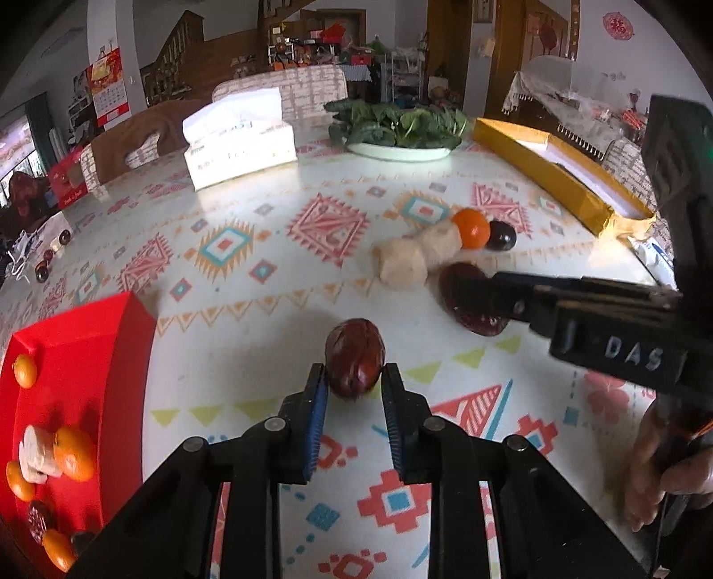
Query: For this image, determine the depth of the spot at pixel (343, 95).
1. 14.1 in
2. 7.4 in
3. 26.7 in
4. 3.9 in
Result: 3
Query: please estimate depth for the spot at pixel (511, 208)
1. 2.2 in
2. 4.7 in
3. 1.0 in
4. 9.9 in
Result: 4
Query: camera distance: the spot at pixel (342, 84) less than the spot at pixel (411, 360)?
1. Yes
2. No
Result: 2
